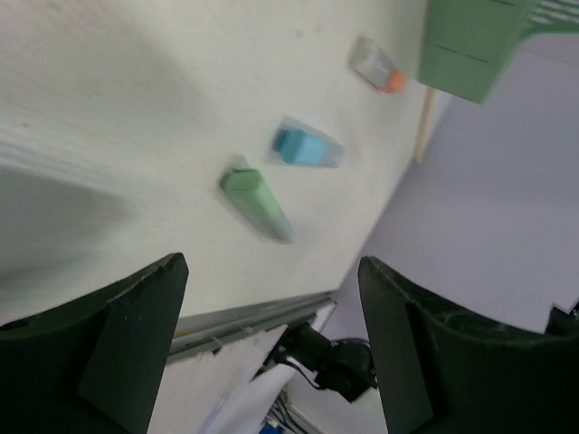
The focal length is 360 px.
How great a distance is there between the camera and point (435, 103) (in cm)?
62.8

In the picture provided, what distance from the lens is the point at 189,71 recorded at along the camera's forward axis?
14.3 cm

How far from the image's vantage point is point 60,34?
0.098 metres

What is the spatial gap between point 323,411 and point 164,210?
0.867m

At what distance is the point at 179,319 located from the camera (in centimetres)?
25.0

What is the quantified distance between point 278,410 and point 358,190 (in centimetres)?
68.5

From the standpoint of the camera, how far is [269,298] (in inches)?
15.55

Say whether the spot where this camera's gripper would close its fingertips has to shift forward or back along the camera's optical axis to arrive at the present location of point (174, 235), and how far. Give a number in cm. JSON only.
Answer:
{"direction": "forward", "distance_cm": 4.1}

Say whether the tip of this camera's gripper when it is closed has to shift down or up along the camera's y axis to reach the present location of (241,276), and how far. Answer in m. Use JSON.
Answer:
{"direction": "down", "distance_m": 0.030}

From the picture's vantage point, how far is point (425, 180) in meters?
0.860

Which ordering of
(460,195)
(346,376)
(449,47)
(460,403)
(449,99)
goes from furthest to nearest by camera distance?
(460,195)
(449,99)
(346,376)
(449,47)
(460,403)

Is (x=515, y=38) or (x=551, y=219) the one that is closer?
(x=515, y=38)

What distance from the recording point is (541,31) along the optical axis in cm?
45.0

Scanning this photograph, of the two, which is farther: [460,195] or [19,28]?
[460,195]

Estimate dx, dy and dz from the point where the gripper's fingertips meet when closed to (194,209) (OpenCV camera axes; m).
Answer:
(-0.042, -0.023, 0.044)

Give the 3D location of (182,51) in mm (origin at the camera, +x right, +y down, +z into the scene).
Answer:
(-38, -65, 135)

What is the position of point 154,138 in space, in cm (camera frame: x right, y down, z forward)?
(-5.3, -3.4, 14.5)

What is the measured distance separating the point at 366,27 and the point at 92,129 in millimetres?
212

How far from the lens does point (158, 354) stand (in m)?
0.120

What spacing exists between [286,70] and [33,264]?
15.3 centimetres

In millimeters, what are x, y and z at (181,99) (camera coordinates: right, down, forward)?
(-42, -50, 146)

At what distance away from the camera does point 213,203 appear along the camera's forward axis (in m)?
0.205

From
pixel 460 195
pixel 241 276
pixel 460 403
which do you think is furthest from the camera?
pixel 460 195

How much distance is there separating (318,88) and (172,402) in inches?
11.14

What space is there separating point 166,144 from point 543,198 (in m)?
0.886

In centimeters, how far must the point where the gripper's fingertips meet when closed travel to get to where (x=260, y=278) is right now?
18.9
